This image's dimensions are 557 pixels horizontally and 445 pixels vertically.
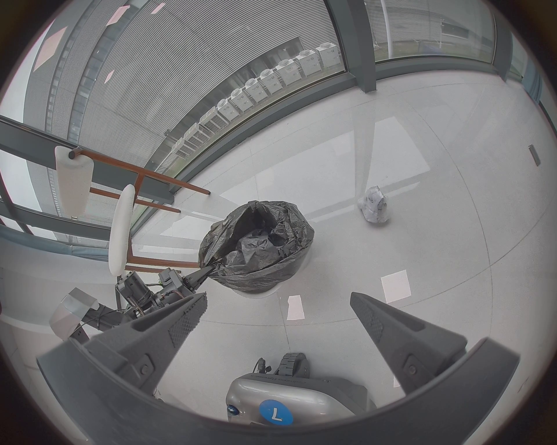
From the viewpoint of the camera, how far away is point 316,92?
533 mm

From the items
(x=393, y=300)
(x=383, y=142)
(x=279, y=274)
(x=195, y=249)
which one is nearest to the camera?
(x=279, y=274)

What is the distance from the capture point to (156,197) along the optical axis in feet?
2.89

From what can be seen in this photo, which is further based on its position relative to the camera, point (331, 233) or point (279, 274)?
point (331, 233)

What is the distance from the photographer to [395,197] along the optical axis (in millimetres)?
399

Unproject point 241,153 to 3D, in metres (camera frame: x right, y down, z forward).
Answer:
(-0.194, -0.379, 0.742)

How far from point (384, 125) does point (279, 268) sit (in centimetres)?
64.1

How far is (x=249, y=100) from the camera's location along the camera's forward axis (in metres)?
0.60

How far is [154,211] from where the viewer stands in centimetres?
121.2

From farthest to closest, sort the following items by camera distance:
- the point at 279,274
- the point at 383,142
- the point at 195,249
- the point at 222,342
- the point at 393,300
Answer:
1. the point at 195,249
2. the point at 222,342
3. the point at 383,142
4. the point at 393,300
5. the point at 279,274

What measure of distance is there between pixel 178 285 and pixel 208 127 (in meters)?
0.81

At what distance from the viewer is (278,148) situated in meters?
0.64

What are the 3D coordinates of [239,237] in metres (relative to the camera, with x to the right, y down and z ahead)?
(-0.090, 0.034, 0.349)

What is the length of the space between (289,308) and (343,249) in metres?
0.29

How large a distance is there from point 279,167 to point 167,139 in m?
0.71

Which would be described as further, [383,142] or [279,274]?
[383,142]

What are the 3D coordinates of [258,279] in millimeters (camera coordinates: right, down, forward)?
(-38, 108, 281)

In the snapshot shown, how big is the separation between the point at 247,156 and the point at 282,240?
22.95 inches

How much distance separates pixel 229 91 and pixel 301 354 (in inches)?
44.91

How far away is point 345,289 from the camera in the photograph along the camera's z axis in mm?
433

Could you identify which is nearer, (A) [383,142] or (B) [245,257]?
(B) [245,257]

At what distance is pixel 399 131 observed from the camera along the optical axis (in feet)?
1.31

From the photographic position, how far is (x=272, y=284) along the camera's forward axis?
0.976 feet
